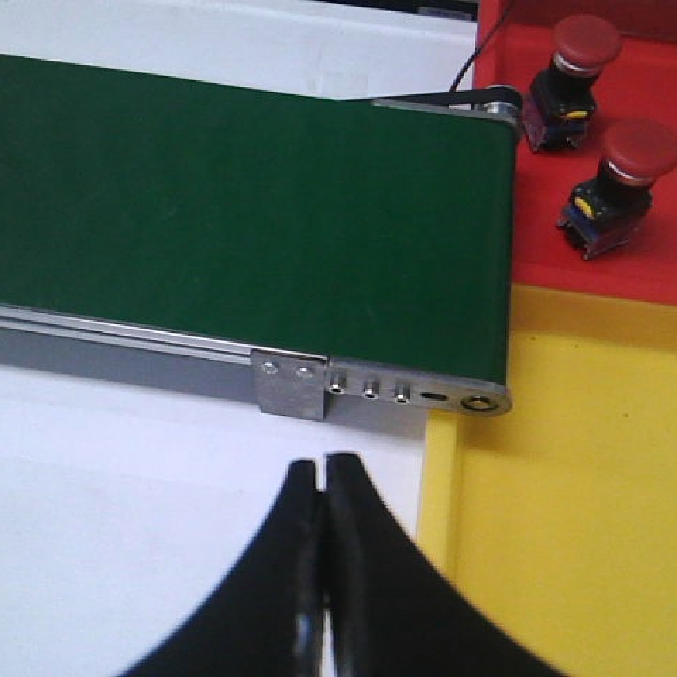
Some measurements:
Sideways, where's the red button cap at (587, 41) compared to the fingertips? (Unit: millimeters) right 143 mm
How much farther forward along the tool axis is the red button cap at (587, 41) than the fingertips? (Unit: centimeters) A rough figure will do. 32 cm
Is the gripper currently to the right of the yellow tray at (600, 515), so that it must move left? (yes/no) no
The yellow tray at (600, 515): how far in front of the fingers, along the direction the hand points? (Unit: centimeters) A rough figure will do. 19 cm
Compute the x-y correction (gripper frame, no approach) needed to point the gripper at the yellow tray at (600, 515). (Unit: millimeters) right 131 mm; down 134 mm
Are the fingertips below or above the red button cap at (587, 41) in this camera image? below
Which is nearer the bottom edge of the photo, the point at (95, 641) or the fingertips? the point at (95, 641)
